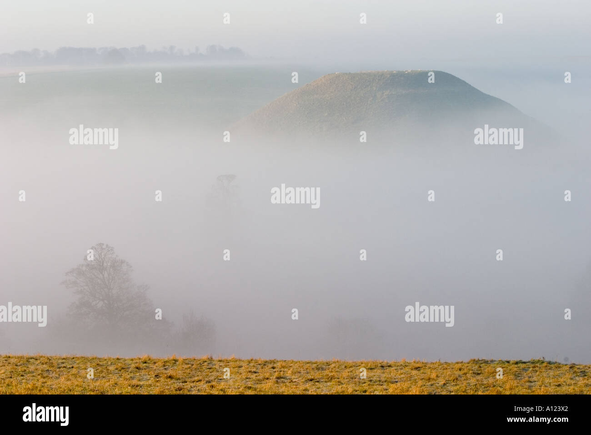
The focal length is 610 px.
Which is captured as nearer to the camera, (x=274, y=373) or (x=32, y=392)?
(x=32, y=392)

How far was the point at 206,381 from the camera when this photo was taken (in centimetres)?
2677

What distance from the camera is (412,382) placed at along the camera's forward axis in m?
27.1

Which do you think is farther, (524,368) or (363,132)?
(363,132)

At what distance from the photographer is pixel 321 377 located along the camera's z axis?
28000mm

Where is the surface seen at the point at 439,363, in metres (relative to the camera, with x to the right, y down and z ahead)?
(7.48, 7.57, 31.80)

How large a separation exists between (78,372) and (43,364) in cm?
239

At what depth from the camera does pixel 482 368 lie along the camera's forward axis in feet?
99.9

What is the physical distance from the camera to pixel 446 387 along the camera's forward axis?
86.1 ft

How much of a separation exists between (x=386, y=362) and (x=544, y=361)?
8.40 m

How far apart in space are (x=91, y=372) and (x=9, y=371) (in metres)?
3.62

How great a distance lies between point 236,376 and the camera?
1104 inches

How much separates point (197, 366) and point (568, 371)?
1840 centimetres

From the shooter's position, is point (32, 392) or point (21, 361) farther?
point (21, 361)

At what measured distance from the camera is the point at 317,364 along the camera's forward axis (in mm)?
31000

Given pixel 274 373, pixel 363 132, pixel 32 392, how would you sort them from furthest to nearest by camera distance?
pixel 363 132 → pixel 274 373 → pixel 32 392

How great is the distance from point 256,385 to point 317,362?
5.80 m

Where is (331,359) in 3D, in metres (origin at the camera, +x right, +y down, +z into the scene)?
(1.94, 7.68, 33.19)

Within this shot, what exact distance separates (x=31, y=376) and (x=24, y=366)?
234cm

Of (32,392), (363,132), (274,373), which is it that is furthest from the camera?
(363,132)

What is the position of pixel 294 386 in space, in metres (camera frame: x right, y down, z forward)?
(-0.03, 7.20, 26.00)

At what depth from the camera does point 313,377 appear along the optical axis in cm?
2797

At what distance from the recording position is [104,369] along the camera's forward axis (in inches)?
1133
